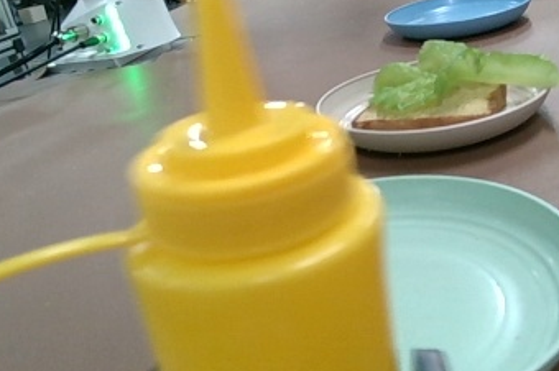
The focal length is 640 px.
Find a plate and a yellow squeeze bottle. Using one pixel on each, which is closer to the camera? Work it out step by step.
Plate: at (490, 270), depth ≈ 31.3 cm
Yellow squeeze bottle: at (257, 261), depth ≈ 9.5 cm
Compare the depths: 9.5 < 31.3
Closer to the camera: yellow squeeze bottle
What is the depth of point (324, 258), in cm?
9.7
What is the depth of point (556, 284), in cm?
28.5
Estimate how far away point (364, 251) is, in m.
0.102
